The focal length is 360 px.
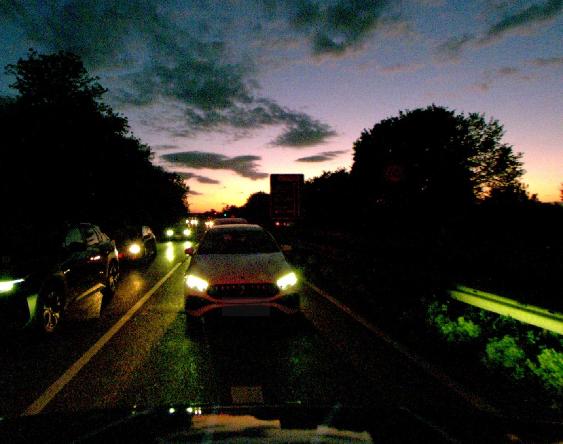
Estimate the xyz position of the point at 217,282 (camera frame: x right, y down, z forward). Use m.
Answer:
(-0.96, 0.87, 5.09)

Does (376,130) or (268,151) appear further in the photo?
(376,130)

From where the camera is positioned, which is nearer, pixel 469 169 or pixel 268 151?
pixel 268 151

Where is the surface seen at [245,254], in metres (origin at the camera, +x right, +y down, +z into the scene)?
(-0.80, 0.65, 7.32)

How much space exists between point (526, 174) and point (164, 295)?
31.6 metres

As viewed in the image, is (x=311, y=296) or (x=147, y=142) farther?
(x=147, y=142)

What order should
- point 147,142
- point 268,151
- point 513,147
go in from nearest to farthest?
point 268,151, point 513,147, point 147,142

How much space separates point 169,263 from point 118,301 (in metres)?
6.63

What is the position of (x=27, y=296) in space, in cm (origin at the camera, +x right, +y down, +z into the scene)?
(-325, 95, 408)

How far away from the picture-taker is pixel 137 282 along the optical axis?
9522 millimetres

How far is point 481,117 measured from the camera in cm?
3230

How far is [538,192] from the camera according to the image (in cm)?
7124

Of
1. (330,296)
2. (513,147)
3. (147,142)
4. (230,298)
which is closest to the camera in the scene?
(230,298)

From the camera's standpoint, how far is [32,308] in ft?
13.1

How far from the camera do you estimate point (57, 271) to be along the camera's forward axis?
481 centimetres

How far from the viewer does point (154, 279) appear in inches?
391

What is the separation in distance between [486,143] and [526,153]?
3.79m

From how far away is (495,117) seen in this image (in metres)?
32.4

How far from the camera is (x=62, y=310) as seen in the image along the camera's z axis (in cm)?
484

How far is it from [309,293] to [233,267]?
2904 mm

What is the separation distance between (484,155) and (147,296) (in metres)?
33.7

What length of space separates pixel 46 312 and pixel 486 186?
34200 mm

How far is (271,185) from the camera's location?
26.5m
